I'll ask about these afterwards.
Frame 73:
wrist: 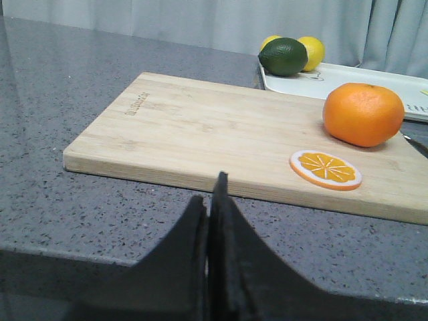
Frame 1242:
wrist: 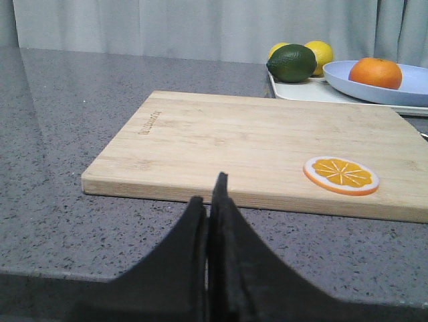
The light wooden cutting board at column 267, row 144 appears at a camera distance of 32.6 cm.
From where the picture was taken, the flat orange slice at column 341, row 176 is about 26.7 cm away.
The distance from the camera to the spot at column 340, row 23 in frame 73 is 72.4 cm.
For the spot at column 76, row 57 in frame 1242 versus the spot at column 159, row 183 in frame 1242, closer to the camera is the spot at column 159, row 183 in frame 1242.
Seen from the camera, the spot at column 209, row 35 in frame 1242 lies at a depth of 74.8 cm.
